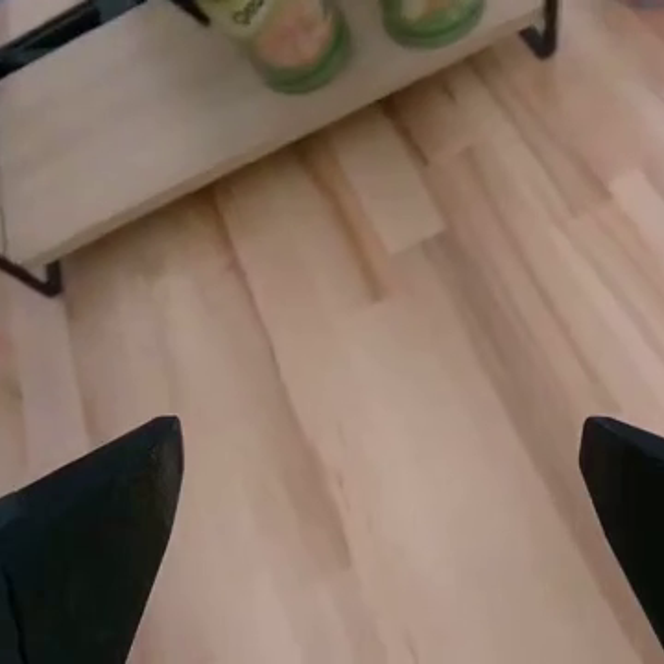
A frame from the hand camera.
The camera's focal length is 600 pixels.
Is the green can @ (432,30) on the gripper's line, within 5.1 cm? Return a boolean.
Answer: False
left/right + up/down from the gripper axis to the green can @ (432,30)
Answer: Right: 5.0 cm; up: 10.4 cm
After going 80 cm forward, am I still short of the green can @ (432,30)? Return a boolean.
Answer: False
